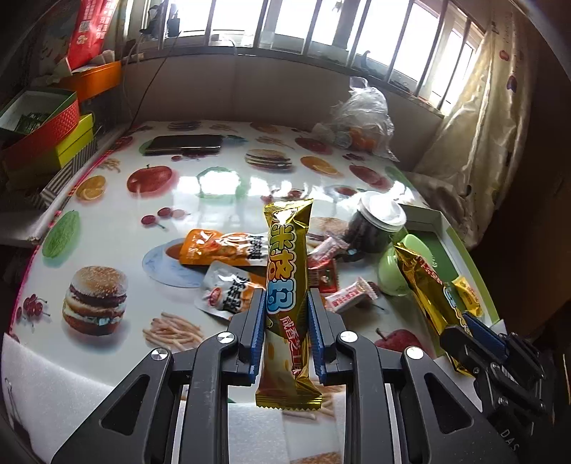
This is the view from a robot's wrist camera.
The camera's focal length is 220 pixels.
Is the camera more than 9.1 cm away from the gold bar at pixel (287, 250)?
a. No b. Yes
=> b
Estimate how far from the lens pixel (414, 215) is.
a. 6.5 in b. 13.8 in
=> b
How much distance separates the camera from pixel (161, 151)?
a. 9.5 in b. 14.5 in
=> b
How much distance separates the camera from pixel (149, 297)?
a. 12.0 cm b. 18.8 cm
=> b
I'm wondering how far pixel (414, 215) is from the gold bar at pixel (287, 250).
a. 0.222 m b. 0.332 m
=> b
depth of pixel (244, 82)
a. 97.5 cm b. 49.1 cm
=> b
